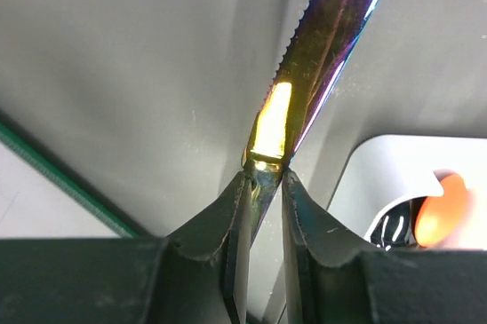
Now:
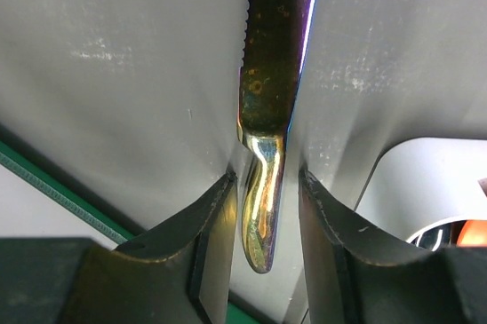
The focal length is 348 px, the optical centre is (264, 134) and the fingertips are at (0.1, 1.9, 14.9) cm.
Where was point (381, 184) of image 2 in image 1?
[354, 173]
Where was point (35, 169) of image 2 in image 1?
[51, 167]
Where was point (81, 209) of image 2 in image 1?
[90, 204]
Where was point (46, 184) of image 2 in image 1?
[61, 180]
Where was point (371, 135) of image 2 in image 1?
[345, 132]
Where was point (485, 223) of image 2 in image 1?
[439, 200]
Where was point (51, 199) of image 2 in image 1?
[65, 194]
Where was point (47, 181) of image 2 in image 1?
[62, 178]
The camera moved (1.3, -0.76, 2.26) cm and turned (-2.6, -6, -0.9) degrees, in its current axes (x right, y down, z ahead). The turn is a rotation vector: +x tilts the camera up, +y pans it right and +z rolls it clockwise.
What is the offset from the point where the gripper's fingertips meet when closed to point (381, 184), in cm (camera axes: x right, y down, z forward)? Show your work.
Same point in image 1: (354, 173)
Lens distortion: small
Without the rotation = (354, 173) rotated by (2.6, 6, 0.9) degrees = (393, 160)
Disparity in y = 160 - 184 = -24 px
Pixels from centre = 160 - 134 = 26 px
Depth = (focal length · move down - pixels from centre · move ahead) / disparity = (348 · (-0.76) - 26 · 2.26) / (-24) = (-264.48 - 58.76) / (-24) = -323.24 / (-24) = 13.5 cm
Right of the camera = (x - centre x) · depth / focal length = (381 - 264) · 13.5 / 348 = 4.5 cm
Down from the camera = (y - centre y) · depth / focal length = (184 - 134) · 13.5 / 348 = 1.9 cm
From the fingertips = (right, down, depth) - fingertips = (4.5, 1.9, 13.5) - (0.1, 1.9, 14.9) = (4.4, 0.0, -1.4) cm
Between the fingers? maybe
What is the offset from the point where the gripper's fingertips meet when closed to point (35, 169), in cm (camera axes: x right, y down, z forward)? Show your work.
Same point in image 1: (51, 167)
Lens distortion: small
Without the rotation = (51, 167) rotated by (2.6, 6, 0.9) degrees = (98, 147)
Disparity in x = 98 - 35 = 63 px
Pixels from centre = 98 - 264 = -166 px
Depth = (focal length · move right - pixels from centre · move ahead) / disparity = (348 · 1.3 - (-166) · 2.26) / 63 = (452.4 - (-375.16)) / 63 = 827.56 / 63 = 13.1 cm
Right of the camera = (x - centre x) · depth / focal length = (35 - 264) · 13.1 / 348 = -8.6 cm
Down from the camera = (y - centre y) · depth / focal length = (169 - 134) · 13.1 / 348 = 1.3 cm
From the fingertips = (right, down, depth) - fingertips = (-8.6, 1.3, 13.1) - (0.1, 1.9, 14.9) = (-8.7, -0.6, -1.8) cm
Between the fingers? no
